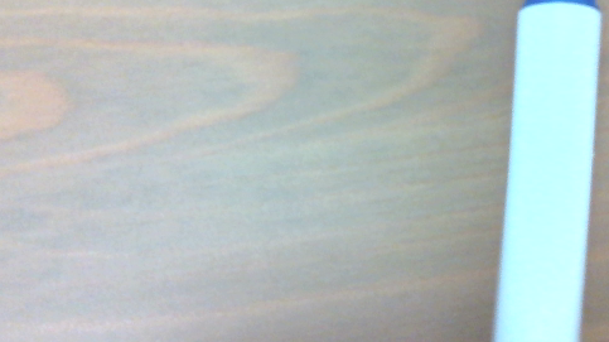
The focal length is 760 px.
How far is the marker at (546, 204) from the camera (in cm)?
14.7
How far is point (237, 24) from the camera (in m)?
0.16
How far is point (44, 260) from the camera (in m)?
0.15
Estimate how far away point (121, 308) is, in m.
0.15
